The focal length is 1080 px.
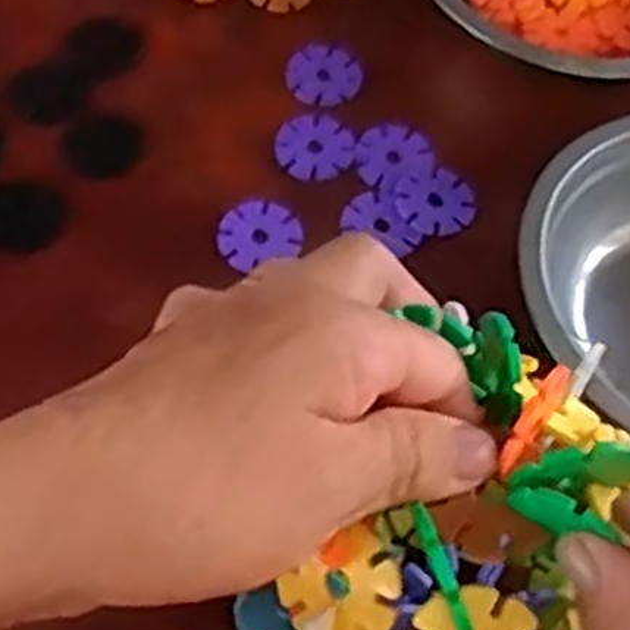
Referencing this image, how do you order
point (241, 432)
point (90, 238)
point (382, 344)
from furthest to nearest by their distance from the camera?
point (90, 238) > point (382, 344) > point (241, 432)

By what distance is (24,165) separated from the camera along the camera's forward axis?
0.424 m

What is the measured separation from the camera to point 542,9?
46.7 cm

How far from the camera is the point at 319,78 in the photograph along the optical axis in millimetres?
453

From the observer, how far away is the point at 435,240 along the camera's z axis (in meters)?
0.419

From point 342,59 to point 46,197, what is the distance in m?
0.138

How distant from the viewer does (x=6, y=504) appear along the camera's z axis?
0.635 ft

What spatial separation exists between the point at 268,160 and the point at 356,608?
0.226 m

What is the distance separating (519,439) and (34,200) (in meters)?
0.241

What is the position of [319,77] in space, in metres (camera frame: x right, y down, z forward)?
(0.002, -0.100, 0.453)

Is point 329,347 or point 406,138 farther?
point 406,138

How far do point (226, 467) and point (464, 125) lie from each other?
0.897ft

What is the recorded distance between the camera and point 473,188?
0.431 m

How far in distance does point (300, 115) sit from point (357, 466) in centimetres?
24.8

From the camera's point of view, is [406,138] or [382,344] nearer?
[382,344]

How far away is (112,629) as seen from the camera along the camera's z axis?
1.099 ft

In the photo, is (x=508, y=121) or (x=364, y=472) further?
(x=508, y=121)

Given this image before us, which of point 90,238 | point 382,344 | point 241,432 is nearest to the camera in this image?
point 241,432

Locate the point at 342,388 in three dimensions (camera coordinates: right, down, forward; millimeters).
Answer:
(6, 15, 225)

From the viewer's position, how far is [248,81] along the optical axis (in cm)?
45.2

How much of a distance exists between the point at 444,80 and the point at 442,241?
0.263 ft

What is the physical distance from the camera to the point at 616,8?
0.471 m

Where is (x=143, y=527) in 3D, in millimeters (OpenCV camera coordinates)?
(-31, 39, 199)
